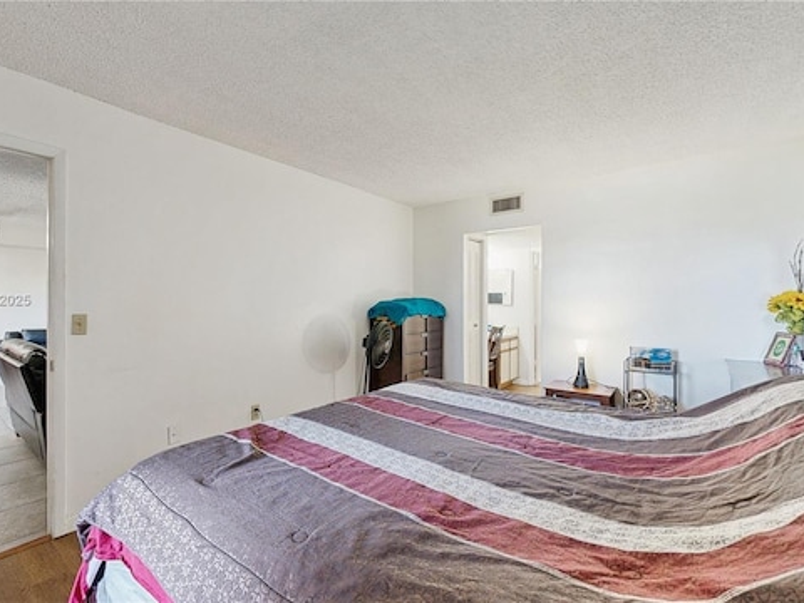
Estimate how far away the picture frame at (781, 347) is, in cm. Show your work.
Opposite edges: (783, 331), (774, 366)
Physical size ≈ 23.5 cm
Size in pixels = √((783 − 774)² + (366 − 331)²) = 36 px
Focal length ≈ 410 px
Distance = focal length × physical size / size in pixels = 410 × 23.5 / 36 = 267.6 cm
